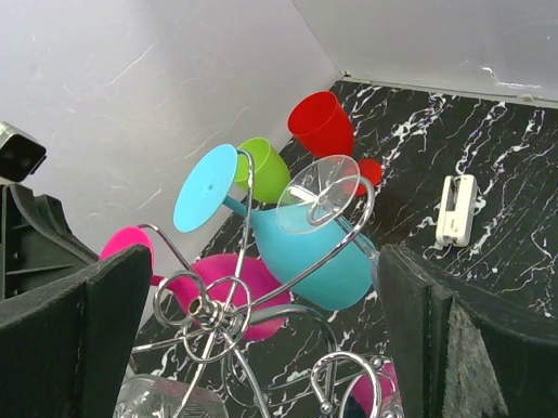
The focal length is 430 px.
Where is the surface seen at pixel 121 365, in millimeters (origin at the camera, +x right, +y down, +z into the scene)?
(-44, 44, 121)

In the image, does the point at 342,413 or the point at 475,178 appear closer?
the point at 342,413

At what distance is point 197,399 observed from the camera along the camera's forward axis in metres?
0.317

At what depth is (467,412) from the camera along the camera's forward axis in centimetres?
8.1

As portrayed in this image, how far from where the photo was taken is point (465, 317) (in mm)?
82

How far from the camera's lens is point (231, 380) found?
0.643 metres

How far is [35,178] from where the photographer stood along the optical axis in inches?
26.57

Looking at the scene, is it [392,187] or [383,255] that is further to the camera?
[392,187]

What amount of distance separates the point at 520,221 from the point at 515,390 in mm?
531

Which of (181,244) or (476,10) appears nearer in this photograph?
(476,10)

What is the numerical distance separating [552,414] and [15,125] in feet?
2.421

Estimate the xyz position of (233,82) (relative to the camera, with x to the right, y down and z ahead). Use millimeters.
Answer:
(-87, -242, 816)

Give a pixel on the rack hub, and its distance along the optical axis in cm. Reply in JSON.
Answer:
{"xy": [205, 314], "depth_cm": 26.0}

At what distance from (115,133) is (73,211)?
0.493 feet

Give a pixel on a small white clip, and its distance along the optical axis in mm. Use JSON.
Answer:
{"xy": [456, 209], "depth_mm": 553}

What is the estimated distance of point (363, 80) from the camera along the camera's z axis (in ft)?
2.850

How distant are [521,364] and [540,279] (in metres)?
0.491

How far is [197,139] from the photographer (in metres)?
0.811

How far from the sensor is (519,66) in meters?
0.606
